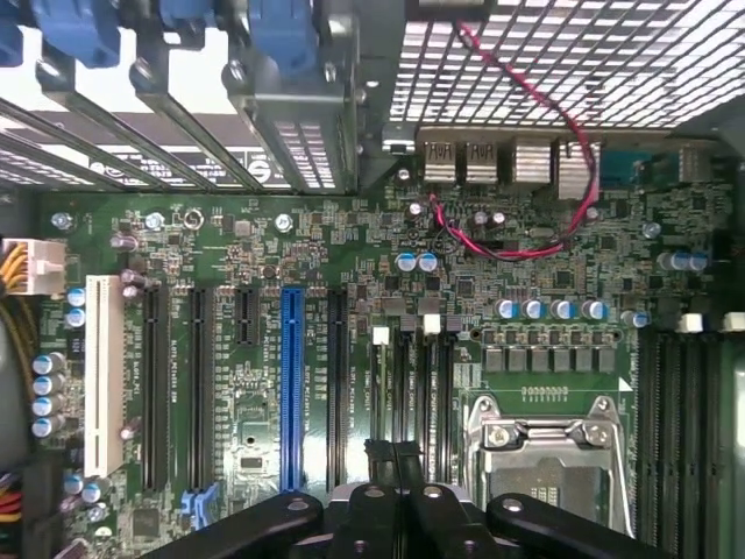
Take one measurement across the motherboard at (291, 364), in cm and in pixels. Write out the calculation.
True size ≈ 27.1 cm
Opposite edges: (48, 376), (638, 347)
Apparent size = √((638 − 48)² + (376 − 347)²) = 591 px
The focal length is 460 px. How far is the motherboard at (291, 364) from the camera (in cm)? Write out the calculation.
Depth = focal length × true size / apparent size = 460 × 27.1 / 591 = 21.1 cm
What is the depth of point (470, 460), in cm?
21.0
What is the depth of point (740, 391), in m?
0.215
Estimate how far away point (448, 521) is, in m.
0.087
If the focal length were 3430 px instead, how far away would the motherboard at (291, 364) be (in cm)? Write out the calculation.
Depth = focal length × true size / apparent size = 3430 × 27.1 / 591 = 157.3 cm
